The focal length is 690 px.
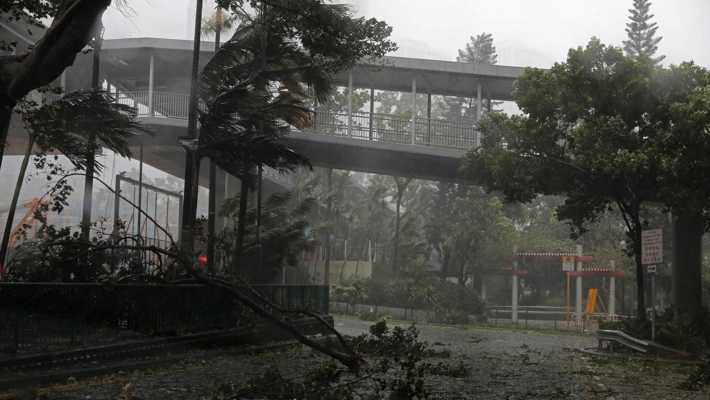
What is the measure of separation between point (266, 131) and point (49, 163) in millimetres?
6601

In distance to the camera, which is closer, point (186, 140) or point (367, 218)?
point (186, 140)

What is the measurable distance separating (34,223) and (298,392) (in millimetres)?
38854

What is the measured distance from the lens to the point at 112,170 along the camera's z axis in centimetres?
3025

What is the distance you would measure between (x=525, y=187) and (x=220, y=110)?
28.7 feet

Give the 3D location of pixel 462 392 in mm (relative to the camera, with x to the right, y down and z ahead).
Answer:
(1359, 2427, 8656)

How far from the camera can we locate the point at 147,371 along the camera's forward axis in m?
9.86

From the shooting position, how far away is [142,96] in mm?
29047

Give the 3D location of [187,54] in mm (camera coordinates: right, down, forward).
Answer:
(-6589, -5715, 27031)

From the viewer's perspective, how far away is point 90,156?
1531 cm

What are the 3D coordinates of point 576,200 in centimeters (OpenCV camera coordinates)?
(628, 2, 1948)

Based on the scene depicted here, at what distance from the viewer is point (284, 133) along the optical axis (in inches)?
763

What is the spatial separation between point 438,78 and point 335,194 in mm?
20515

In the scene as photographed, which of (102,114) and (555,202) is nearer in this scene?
(102,114)

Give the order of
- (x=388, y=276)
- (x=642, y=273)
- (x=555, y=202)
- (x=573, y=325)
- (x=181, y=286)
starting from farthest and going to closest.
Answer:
(x=555, y=202)
(x=388, y=276)
(x=573, y=325)
(x=642, y=273)
(x=181, y=286)

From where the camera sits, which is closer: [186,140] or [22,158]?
[186,140]

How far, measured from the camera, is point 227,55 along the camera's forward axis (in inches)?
731

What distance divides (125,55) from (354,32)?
17815mm

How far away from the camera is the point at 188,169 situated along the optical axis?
17.3 metres

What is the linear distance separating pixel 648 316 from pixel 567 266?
8.73 metres

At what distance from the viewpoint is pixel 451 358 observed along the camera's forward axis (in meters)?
13.9

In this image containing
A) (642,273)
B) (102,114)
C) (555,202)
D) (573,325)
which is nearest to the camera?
(102,114)

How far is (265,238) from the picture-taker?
78.0 ft
